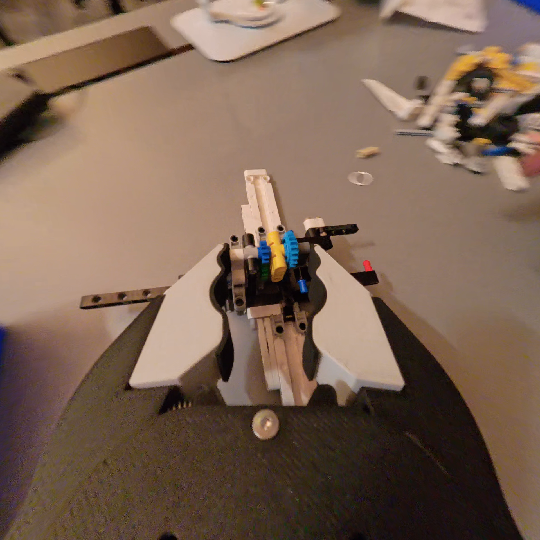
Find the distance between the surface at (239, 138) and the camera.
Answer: Close to 10.0 in.
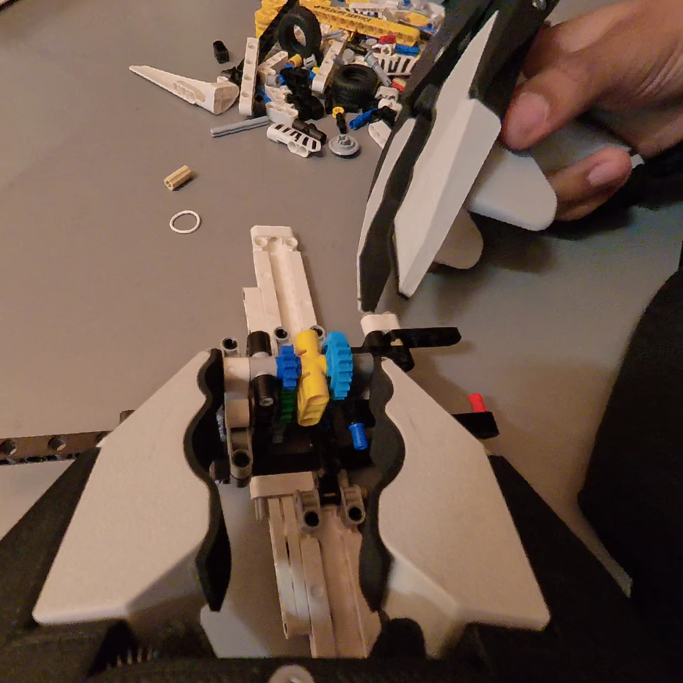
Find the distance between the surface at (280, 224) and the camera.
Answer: Close to 9.9 in.
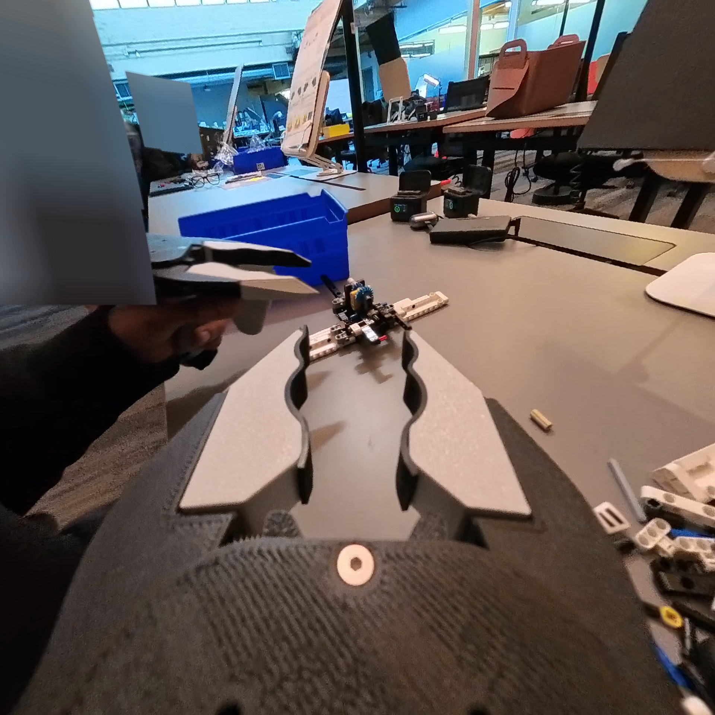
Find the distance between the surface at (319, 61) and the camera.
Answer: Close to 37.5 in.
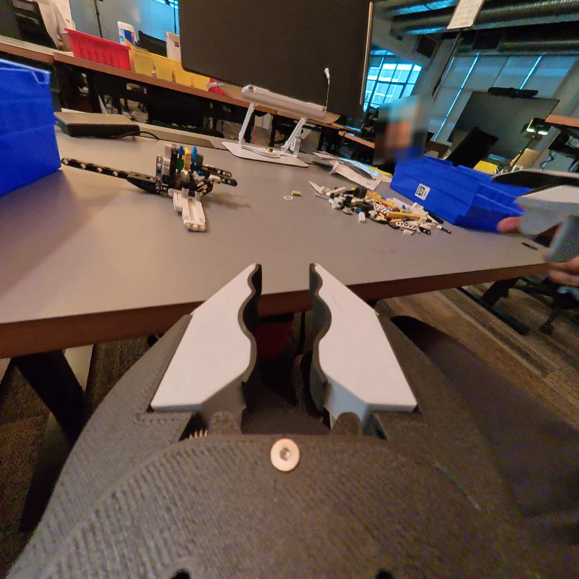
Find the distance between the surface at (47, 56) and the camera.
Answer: Close to 46.7 in.
